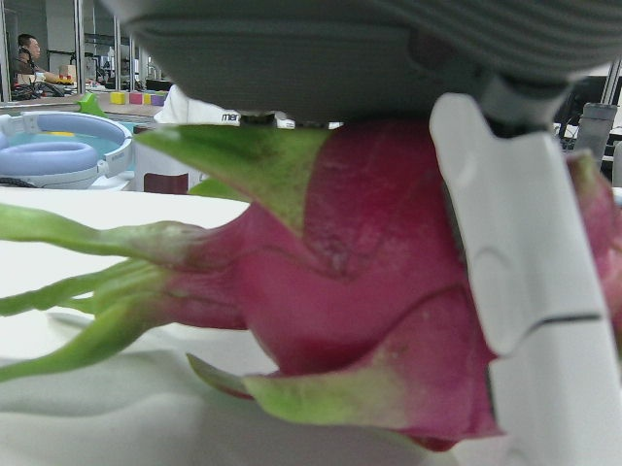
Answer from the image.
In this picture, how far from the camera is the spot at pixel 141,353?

19.9 centimeters

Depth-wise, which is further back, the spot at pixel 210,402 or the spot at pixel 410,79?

the spot at pixel 210,402

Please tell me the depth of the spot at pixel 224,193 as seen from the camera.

16.2 centimeters

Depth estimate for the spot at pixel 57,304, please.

17.8 centimeters

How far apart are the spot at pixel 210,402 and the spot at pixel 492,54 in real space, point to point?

15.5 centimeters

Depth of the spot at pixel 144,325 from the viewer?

14.9 centimeters

